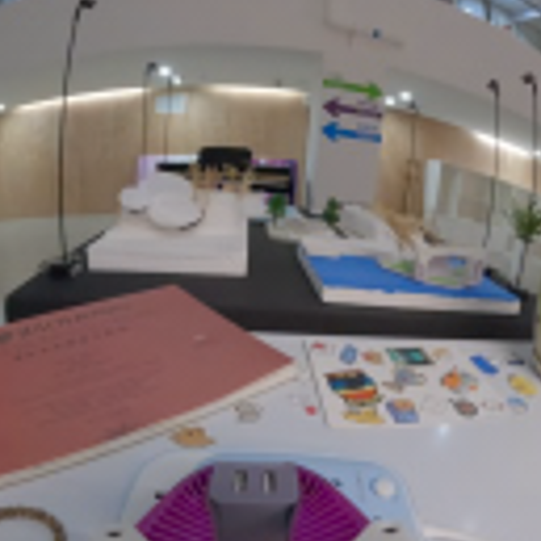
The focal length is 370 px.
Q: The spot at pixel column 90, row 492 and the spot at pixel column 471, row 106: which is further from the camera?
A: spot at pixel column 471, row 106
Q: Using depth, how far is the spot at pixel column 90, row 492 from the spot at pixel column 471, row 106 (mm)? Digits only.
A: 4733
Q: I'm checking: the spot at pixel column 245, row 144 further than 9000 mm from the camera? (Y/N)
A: N
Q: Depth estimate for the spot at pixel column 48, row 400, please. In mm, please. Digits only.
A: 272
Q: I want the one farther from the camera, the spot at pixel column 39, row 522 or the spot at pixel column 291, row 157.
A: spot at pixel column 291, row 157
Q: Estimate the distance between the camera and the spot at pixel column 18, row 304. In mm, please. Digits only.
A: 563
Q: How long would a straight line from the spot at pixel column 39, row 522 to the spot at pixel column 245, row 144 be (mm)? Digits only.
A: 5340
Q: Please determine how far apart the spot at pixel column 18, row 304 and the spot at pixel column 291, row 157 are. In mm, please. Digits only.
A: 5016
